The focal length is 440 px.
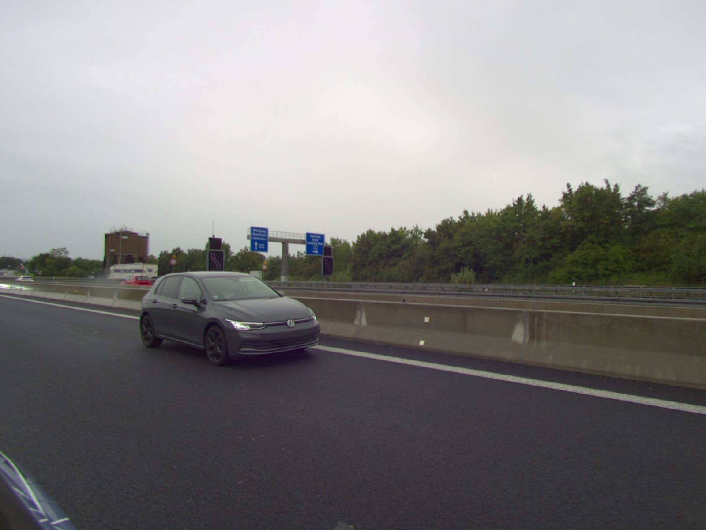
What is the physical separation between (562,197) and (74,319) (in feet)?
167

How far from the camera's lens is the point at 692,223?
41.3 meters

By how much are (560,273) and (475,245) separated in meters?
12.3

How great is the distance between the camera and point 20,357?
26.8 ft

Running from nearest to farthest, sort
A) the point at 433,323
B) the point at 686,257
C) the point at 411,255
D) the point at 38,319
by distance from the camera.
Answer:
1. the point at 433,323
2. the point at 38,319
3. the point at 686,257
4. the point at 411,255

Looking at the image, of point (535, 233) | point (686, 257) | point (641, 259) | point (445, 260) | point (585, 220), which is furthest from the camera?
point (445, 260)

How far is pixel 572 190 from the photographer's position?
2012 inches

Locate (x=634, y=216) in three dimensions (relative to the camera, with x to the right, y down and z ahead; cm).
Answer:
(3017, -506, 4569)

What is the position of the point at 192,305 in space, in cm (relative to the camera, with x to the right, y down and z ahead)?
(-278, 69, 780)

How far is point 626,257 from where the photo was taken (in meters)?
45.1

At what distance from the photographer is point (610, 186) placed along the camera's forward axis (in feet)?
163

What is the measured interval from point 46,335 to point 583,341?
1194cm

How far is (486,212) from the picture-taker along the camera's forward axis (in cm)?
6359

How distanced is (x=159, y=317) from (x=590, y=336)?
7200 millimetres

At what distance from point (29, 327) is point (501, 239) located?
185ft

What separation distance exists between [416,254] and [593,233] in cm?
2928

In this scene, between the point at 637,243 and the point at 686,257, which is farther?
the point at 637,243

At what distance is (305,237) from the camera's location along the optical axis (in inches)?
2761

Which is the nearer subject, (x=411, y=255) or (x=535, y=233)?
(x=535, y=233)

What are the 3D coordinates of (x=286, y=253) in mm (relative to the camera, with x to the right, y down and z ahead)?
(-10180, -1783, 68275)

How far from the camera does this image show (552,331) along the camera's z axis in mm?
6428

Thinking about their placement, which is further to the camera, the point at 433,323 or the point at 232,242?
the point at 232,242

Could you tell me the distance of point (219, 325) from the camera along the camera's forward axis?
7.49 metres
